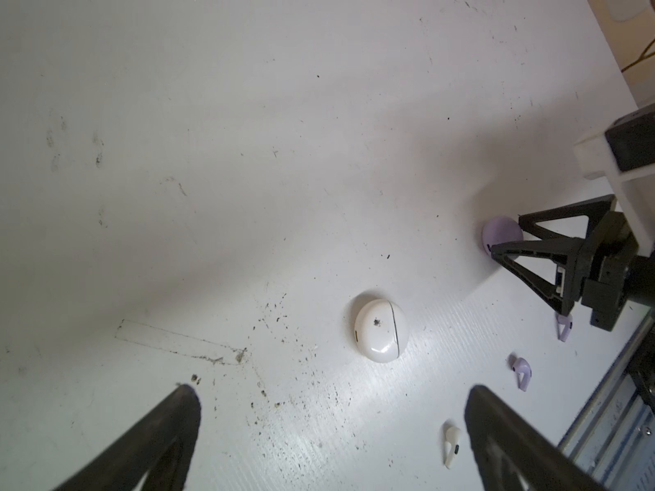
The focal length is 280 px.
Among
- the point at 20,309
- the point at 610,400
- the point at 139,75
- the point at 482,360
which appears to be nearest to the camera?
the point at 20,309

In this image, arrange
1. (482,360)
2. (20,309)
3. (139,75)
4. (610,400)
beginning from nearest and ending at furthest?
(20,309) → (139,75) → (482,360) → (610,400)

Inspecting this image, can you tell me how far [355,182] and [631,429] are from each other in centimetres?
45.4

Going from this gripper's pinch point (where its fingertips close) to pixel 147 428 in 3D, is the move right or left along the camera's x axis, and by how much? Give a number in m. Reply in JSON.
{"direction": "left", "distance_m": 0.049}

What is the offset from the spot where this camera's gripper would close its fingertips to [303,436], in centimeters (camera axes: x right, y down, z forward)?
(-2.0, 8.9, 12.2)

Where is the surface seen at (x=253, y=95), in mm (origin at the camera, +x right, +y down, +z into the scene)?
(-66, -126, 248)

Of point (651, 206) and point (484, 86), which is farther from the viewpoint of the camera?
point (484, 86)

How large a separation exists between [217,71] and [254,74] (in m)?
0.032

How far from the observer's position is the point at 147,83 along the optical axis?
0.221 m

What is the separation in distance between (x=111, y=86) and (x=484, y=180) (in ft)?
1.222

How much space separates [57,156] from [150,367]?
0.151 m

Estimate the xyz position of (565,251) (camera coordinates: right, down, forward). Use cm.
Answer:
(19.2, 0.5, 21.5)

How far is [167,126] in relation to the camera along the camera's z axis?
0.221 metres

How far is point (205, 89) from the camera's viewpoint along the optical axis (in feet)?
0.772

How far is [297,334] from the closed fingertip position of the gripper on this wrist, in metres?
0.136

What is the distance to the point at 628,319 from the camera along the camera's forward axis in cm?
37.4

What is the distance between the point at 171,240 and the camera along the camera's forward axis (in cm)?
20.9

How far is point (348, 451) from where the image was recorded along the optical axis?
225 millimetres

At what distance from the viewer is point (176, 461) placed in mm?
84

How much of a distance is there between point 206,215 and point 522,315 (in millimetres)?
348

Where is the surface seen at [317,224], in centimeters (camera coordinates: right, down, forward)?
(-0.8, -1.7, 24.8)

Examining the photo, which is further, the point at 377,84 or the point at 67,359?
the point at 377,84

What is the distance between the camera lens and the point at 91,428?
0.582ft

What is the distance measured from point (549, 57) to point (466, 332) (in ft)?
1.411

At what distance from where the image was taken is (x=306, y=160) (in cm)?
25.5

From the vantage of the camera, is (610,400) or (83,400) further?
(610,400)

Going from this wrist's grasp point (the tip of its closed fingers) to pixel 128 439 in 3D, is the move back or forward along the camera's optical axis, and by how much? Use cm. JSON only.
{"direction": "back", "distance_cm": 2.4}
